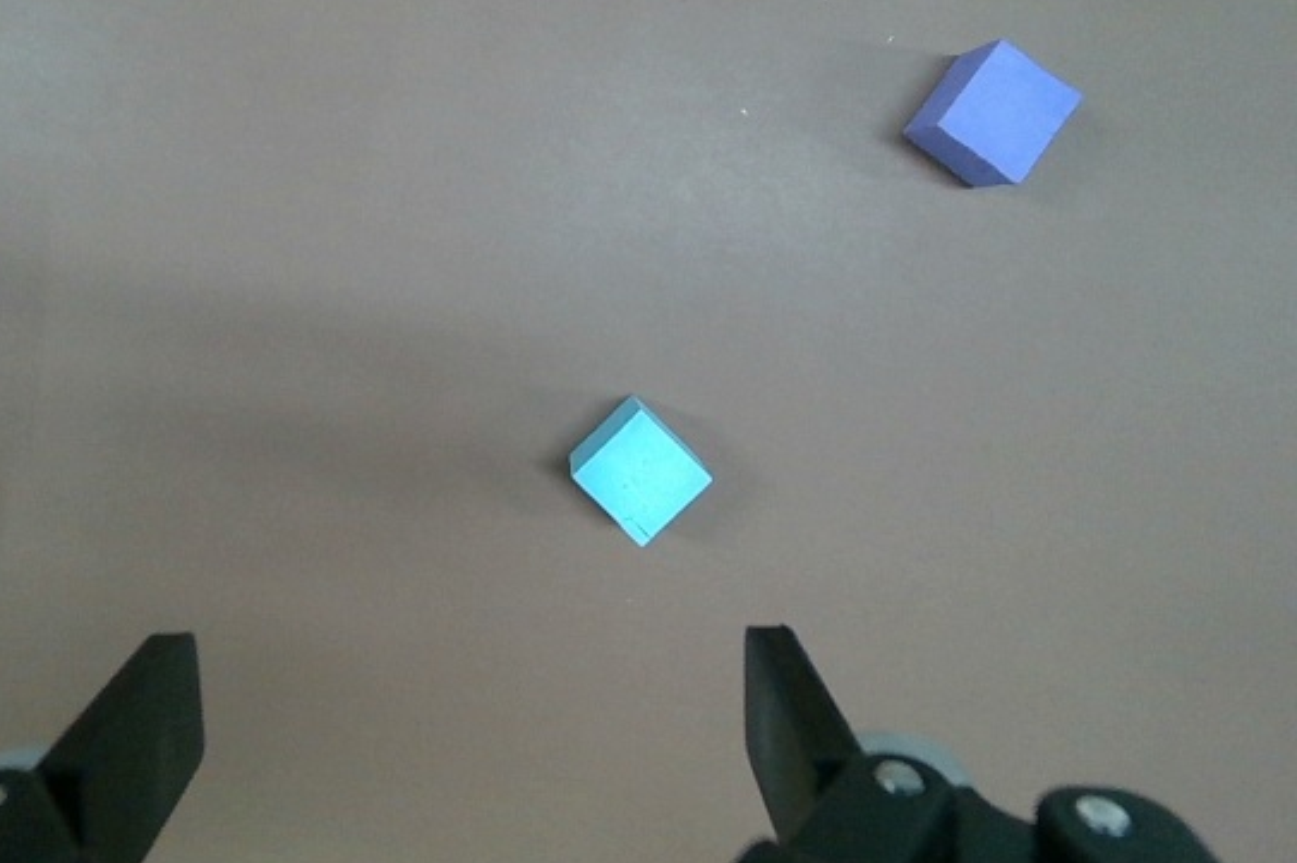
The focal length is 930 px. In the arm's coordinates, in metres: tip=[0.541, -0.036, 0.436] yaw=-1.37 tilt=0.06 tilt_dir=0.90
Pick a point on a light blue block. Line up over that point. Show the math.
Light blue block: at (641, 471)
Spot straight below the gripper: (540, 349)
Gap right in the picture: about 0.061 m
Gap up in the picture: about -0.066 m
Picture right, in the arm's axes = (cos(yaw), sin(yaw)) = (cos(-1.37), sin(-1.37)) = (0.199, -0.980)
Picture up, in the arm's axes = (-sin(yaw), cos(yaw)) = (0.980, 0.199)
Move = gap right * picture right + gap up * picture up = 0.061 * (0.199, -0.980) + (-0.066) * (0.980, 0.199) = (-0.053, -0.073) m
Goal = tip + move = (0.541, -0.036) + (-0.053, -0.073) = (0.488, -0.109) m
Distance to move = sqrt((-0.053)^2 + (-0.073)^2) = 0.090 m
Lined up before the move (within 0.02 m)? 0.090 >= 0.02, so no
